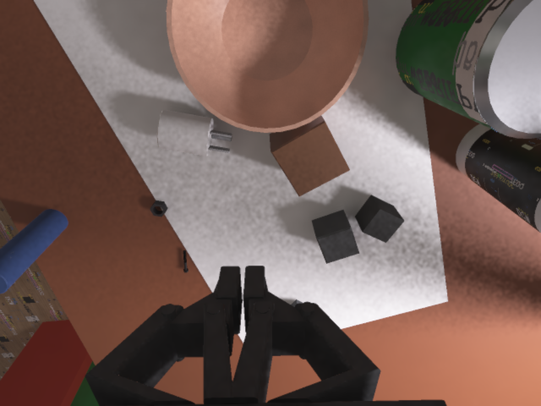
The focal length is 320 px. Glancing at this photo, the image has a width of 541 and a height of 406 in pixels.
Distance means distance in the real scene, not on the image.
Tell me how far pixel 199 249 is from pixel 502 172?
264 millimetres

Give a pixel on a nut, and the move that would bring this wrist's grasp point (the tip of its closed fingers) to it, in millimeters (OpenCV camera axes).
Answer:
(157, 211), offset (-94, -25, 166)

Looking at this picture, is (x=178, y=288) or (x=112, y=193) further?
(x=178, y=288)

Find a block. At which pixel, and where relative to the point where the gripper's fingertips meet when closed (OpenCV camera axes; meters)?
[308, 156], offset (0.038, -0.068, 0.100)

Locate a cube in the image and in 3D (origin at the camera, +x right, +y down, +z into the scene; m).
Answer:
(335, 236), at (0.057, 0.029, 0.284)

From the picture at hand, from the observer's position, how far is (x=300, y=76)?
0.788 feet

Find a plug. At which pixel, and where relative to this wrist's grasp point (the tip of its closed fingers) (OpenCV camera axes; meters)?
(188, 134), offset (-0.050, -0.085, 0.107)

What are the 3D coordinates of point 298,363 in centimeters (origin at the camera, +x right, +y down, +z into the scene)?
(3.7, 20.8, 42.1)

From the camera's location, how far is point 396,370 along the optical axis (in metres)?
0.43

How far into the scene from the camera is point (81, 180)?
0.29 metres

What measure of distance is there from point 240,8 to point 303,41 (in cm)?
4.8

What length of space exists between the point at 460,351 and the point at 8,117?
21.50 inches

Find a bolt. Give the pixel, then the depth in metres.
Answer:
(185, 262), 0.330 metres

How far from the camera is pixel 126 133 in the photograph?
0.27 m

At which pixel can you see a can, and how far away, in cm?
(477, 60), 14.8 cm

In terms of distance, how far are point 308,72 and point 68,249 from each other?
0.28m

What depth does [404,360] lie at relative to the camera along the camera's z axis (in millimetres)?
424

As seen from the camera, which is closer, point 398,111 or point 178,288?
point 398,111

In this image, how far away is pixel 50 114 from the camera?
0.851 ft

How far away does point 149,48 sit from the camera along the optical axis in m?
0.24

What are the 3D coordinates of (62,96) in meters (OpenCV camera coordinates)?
(-0.162, -0.083, 0.253)

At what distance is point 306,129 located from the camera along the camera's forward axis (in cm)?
22.8

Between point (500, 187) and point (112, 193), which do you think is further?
point (112, 193)
